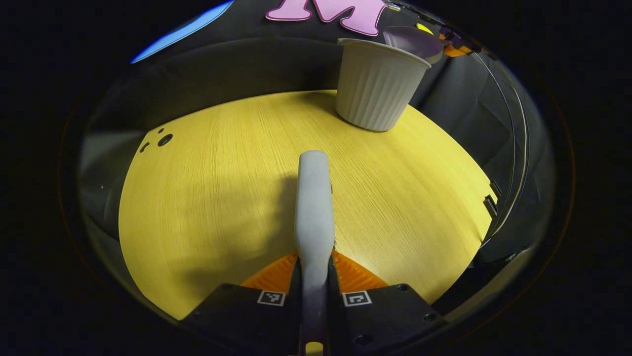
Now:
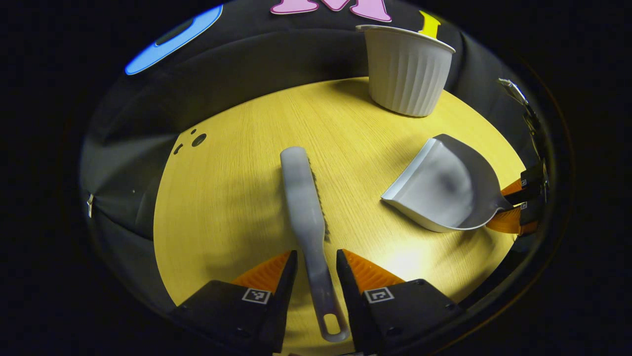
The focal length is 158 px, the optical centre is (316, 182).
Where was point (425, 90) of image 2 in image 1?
[388, 105]
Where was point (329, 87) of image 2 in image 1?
[296, 98]
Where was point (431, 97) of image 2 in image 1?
[393, 112]
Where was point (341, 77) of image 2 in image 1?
[310, 88]
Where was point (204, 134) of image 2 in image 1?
[171, 135]
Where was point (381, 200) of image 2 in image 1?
moved
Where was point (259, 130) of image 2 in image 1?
[224, 135]
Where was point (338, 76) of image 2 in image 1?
[307, 87]
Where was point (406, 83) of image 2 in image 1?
[371, 99]
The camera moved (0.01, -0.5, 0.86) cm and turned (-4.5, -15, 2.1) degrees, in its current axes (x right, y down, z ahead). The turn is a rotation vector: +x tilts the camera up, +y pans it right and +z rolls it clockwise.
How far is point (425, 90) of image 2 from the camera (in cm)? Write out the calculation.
Same point in image 1: (388, 105)
Lens distortion: too large to triangulate
Estimated depth ≈ 18.8 cm
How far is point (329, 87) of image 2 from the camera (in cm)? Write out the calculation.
Same point in image 1: (296, 98)
Lens distortion: too large to triangulate
Estimated depth ≈ 34.7 cm
